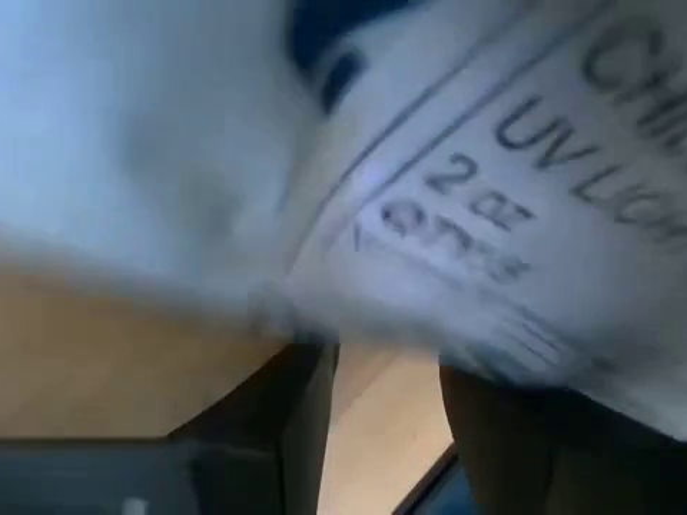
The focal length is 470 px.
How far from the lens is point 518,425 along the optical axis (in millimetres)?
66

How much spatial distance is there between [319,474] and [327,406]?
1.2cm

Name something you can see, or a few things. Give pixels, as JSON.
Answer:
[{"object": "packet", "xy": [525, 188]}]

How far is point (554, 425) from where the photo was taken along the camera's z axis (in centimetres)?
6.1

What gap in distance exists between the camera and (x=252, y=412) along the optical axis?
6.4cm

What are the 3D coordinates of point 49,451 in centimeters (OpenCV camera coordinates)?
(-2.2, 1.5, 3.4)

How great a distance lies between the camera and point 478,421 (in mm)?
80

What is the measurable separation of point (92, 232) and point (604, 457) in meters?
0.067

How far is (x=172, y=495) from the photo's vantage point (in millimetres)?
35

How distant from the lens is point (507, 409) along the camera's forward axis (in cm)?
6.9

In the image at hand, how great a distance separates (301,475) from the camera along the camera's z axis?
69 mm

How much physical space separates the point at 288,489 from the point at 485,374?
0.037 metres

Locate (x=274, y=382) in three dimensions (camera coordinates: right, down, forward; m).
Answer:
(-0.011, 0.020, 0.074)

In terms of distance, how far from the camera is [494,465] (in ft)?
0.244
